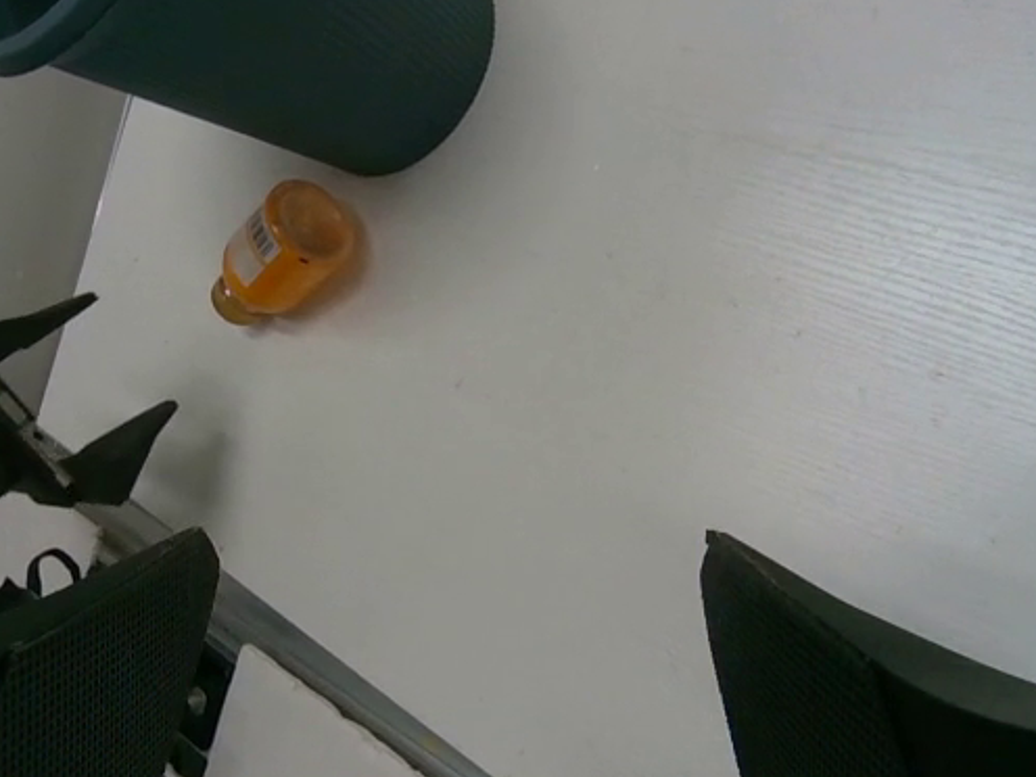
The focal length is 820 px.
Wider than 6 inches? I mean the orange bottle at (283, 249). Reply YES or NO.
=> NO.
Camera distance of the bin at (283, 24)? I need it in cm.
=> 39.5 centimeters.
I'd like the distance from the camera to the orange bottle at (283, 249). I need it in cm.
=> 51.2 centimeters.
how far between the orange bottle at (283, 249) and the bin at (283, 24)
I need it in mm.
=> 145 millimeters.
